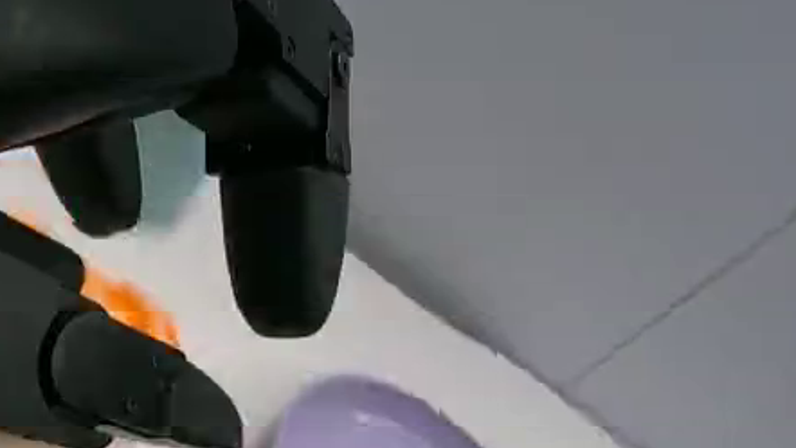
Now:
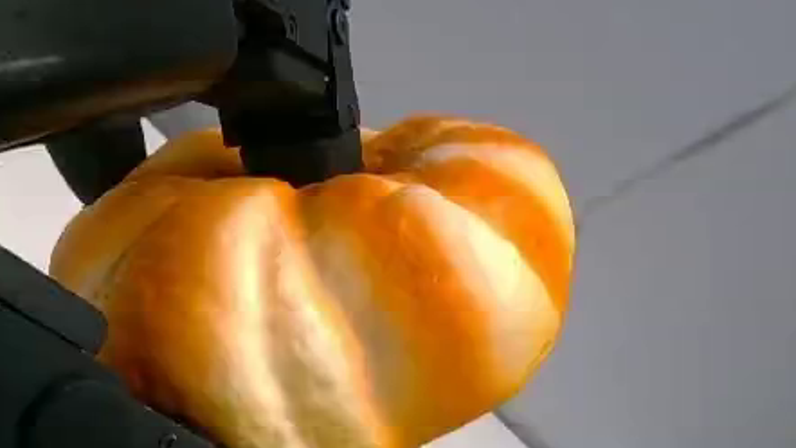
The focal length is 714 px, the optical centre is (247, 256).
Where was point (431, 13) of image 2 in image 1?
[567, 97]
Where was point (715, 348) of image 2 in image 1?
out of view
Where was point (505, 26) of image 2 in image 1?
[631, 96]
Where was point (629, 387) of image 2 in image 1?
out of view
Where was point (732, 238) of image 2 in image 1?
out of view
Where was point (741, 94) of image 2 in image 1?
out of view
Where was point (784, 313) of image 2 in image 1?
out of view
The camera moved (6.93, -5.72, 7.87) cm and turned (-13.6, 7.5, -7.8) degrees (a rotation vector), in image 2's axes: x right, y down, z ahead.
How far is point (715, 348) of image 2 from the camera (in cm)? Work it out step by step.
Same point in image 1: out of view, so can't triangulate
Estimated depth: about 43.3 cm
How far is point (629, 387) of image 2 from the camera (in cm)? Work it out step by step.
Same point in image 1: out of view, so can't triangulate
Estimated depth: about 46.4 cm
